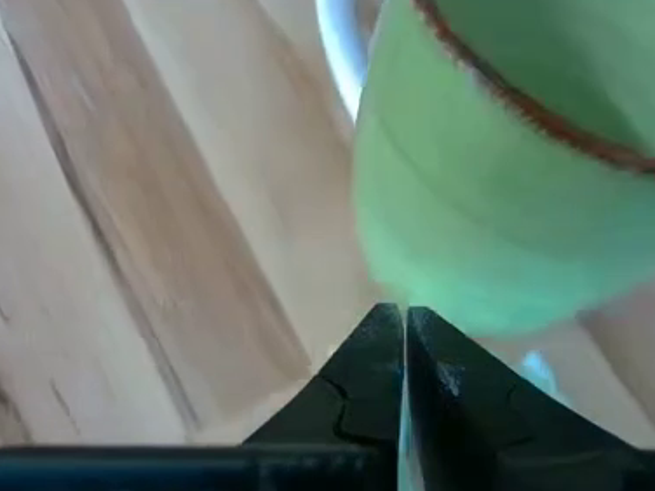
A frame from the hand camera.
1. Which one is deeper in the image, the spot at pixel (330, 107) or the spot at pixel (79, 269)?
The spot at pixel (330, 107).
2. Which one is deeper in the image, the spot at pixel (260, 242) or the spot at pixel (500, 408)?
The spot at pixel (260, 242).
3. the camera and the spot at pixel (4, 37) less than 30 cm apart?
Yes.
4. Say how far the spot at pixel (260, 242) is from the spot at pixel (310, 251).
Roughly 1.7 cm.
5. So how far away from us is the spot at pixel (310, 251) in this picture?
Roughly 18.8 cm.
